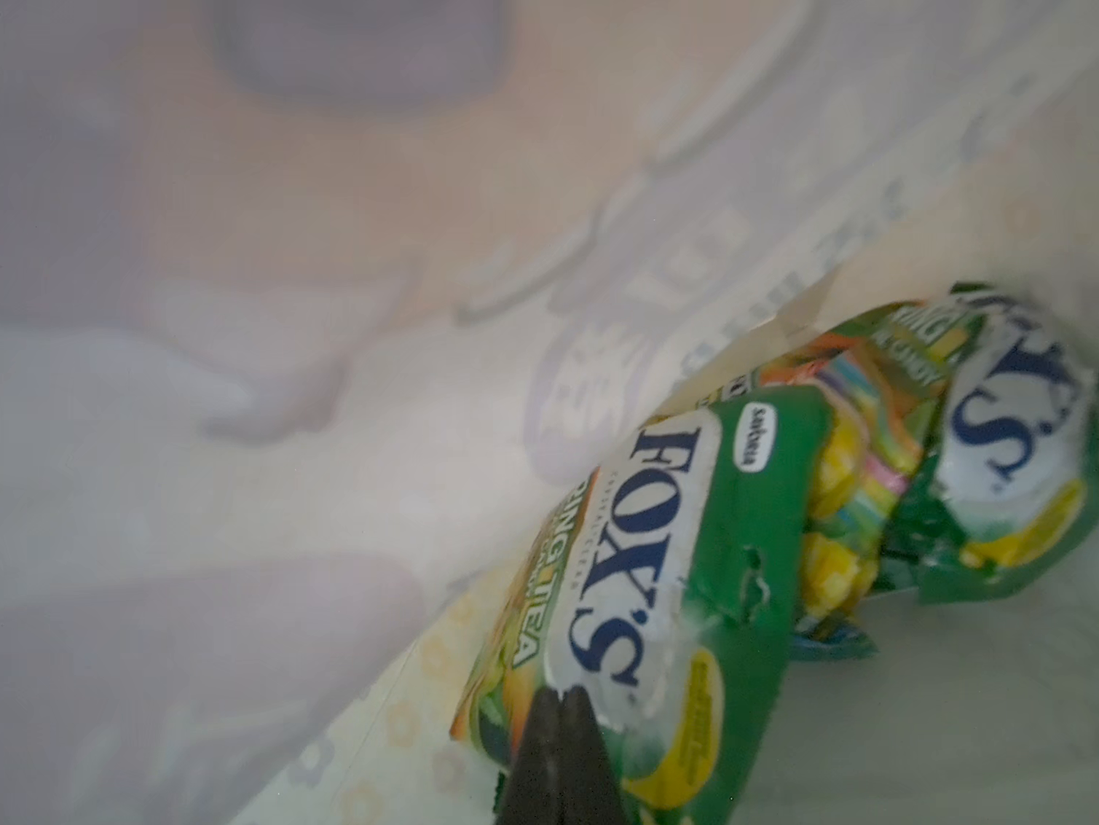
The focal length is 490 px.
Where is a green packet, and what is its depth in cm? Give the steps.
Position in the image: (1011, 490)
Endpoints: (975, 599), (1053, 321)
Apparent size = √((1053 - 975)² + (599 - 321)²) = 289 px
Physical size ≈ 8.0 cm
Depth = focal length · physical size / apparent size = 490 · 8.0 / 289 = 13.6 cm
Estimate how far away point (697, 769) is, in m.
0.093
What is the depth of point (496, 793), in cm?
18.7
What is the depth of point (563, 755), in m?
0.075
